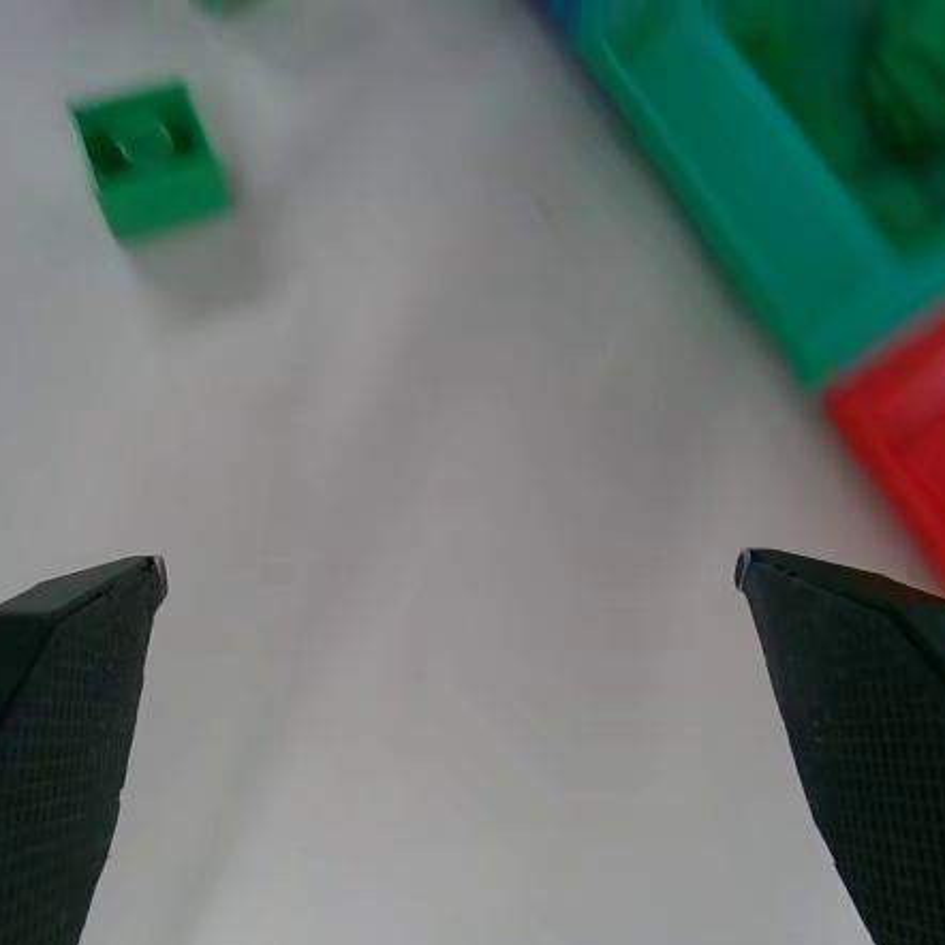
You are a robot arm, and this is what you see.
The estimated depth of the small brick from the camera is 0.226 m.
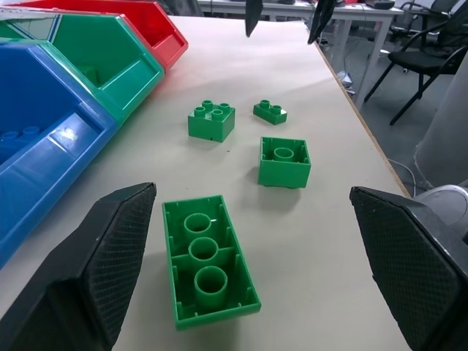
The estimated depth of the long block from the camera is 0.110 m.
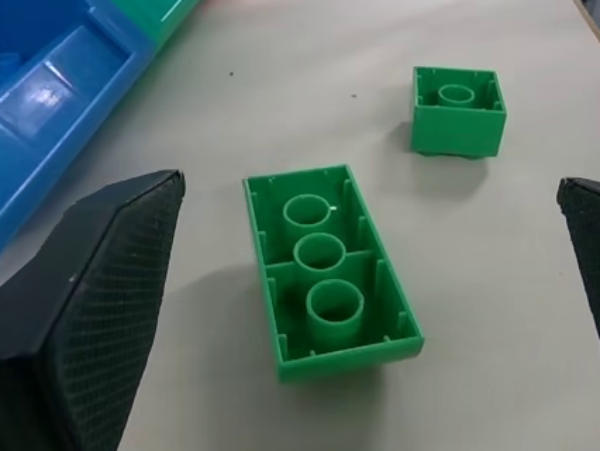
The estimated depth of the long brick from the camera is 0.126 m.
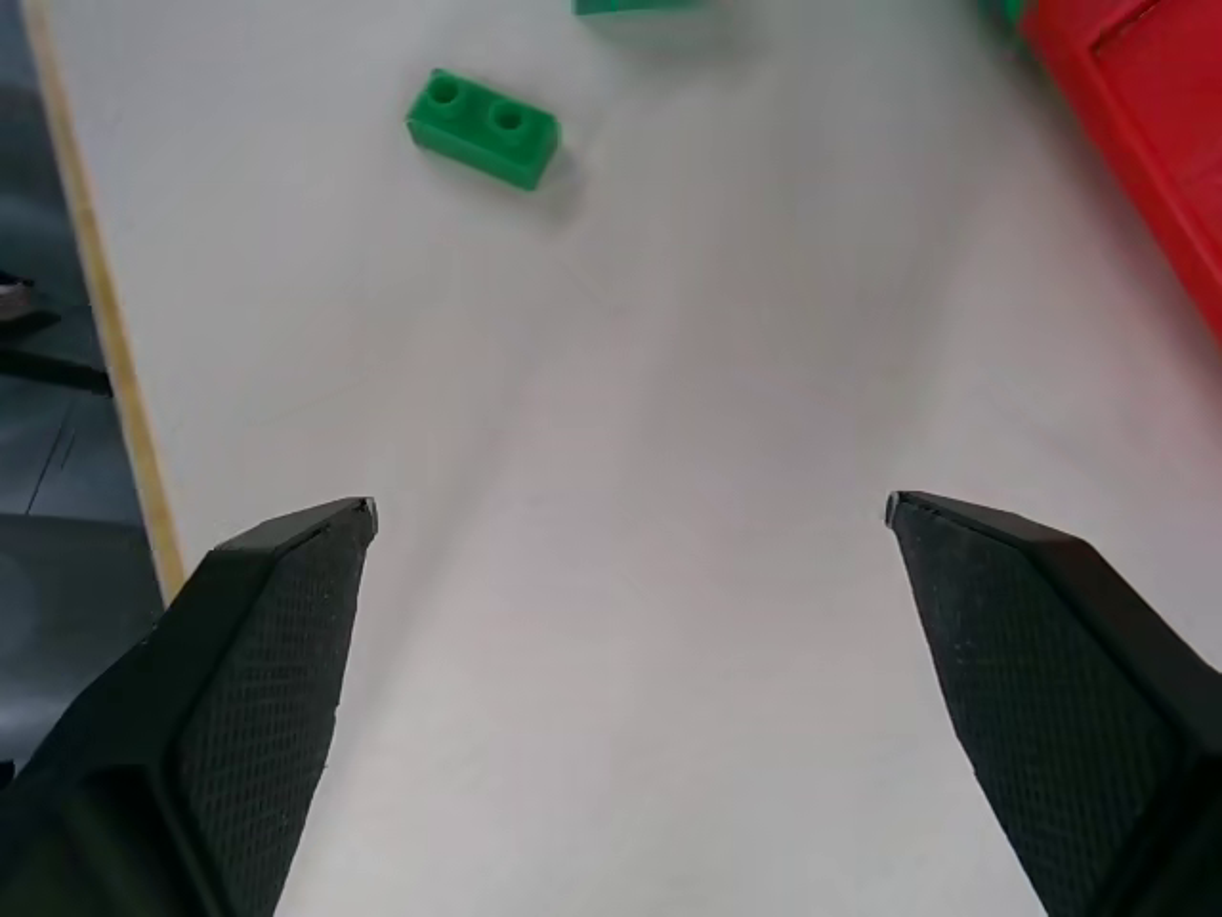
The estimated depth of the small block from the camera is 0.176 m.
